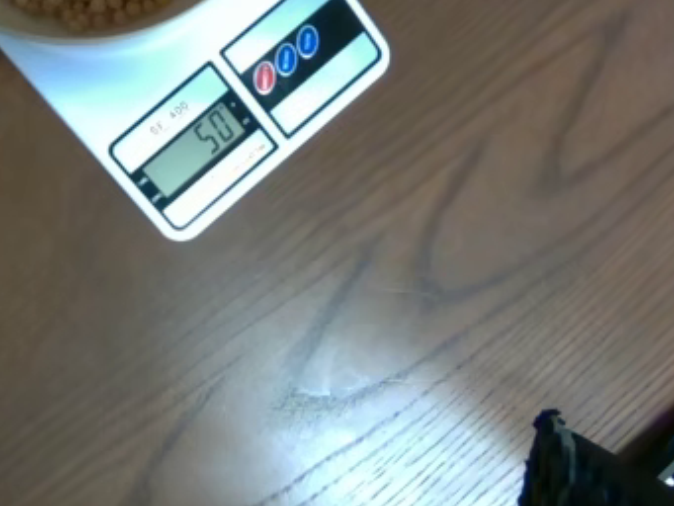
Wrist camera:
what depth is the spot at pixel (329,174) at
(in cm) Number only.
34.8
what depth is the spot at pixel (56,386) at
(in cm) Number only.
31.5
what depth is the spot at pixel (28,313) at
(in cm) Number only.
30.9
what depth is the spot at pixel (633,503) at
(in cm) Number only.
8.2
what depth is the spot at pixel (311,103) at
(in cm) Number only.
32.8
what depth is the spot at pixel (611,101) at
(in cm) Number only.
39.1
